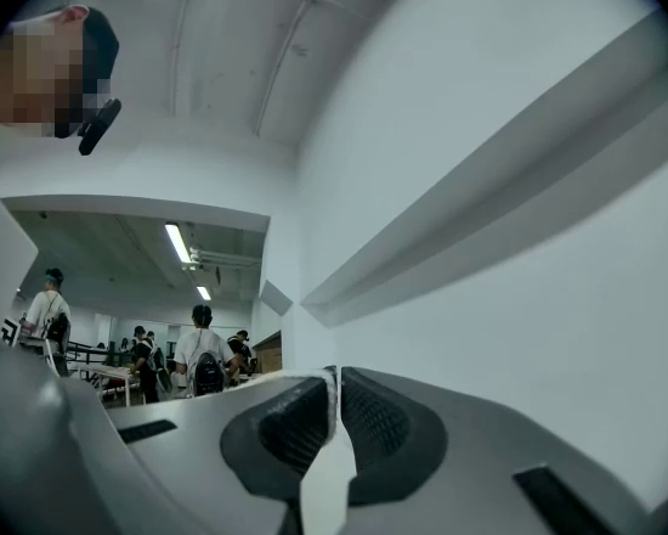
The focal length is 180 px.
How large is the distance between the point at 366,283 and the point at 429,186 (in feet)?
1.606

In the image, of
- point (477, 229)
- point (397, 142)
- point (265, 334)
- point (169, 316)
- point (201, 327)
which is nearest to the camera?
point (477, 229)

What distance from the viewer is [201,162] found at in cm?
120.0

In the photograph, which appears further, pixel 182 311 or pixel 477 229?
pixel 182 311

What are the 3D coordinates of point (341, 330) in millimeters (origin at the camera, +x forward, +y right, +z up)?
(893, 40, -315)

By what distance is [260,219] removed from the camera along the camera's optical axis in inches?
51.99

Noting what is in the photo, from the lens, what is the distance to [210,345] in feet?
4.501

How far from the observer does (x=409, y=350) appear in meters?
0.515

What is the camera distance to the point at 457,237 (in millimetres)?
430

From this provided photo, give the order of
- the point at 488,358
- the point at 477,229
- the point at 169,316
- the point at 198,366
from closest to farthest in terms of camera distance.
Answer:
the point at 488,358 < the point at 477,229 < the point at 198,366 < the point at 169,316

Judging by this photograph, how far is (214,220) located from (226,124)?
1184 mm

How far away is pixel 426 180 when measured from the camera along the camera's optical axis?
34.5 centimetres

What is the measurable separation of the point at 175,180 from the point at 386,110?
1458 millimetres

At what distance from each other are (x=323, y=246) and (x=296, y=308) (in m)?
0.409

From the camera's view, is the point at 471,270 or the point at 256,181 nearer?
the point at 471,270

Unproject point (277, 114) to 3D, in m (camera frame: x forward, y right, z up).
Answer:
(1.433, -0.538, 1.458)

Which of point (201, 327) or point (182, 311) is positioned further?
point (182, 311)

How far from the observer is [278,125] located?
153.6 centimetres

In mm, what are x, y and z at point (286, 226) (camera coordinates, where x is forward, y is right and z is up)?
(1199, -321, 274)

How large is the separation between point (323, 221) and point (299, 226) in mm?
429

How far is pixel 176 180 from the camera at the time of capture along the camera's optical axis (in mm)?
1050

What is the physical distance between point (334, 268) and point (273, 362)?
240.2 centimetres

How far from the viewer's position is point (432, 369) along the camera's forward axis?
1.411 feet
